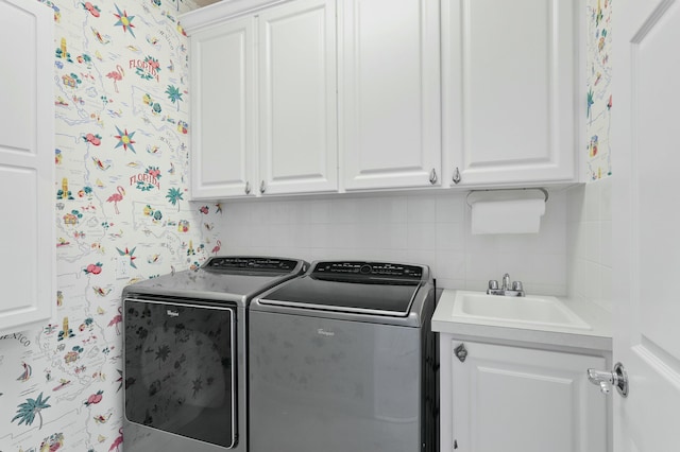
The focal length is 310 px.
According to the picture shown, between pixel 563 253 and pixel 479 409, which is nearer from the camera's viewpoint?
pixel 479 409

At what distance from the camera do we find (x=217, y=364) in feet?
4.44

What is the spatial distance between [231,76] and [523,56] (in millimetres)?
1437

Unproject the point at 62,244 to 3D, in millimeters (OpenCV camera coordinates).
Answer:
(-1142, 76, 1293)

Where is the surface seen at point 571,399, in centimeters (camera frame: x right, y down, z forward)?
(74, 55, 100)

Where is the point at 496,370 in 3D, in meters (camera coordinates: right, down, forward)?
(0.54, 0.50, 1.08)

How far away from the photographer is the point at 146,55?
1.64m

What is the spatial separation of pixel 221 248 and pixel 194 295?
0.81 metres

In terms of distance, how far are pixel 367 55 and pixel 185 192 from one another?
4.21 feet

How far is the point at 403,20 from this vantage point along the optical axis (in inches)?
55.1

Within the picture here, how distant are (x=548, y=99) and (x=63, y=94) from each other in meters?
1.95

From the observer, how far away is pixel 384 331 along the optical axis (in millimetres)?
1125

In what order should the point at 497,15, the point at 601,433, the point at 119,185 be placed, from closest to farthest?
the point at 601,433
the point at 497,15
the point at 119,185

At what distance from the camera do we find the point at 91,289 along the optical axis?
1.41 metres

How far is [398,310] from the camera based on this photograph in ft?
3.77

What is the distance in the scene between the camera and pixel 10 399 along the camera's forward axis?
1145mm

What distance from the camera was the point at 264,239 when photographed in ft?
6.79

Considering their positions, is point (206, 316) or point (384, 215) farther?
point (384, 215)

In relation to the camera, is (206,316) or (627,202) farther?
(206,316)

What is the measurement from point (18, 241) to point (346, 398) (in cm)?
124

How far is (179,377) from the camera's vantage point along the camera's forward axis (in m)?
1.43

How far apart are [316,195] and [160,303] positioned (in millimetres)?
905

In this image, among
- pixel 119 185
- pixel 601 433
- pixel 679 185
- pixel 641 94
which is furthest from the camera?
pixel 119 185
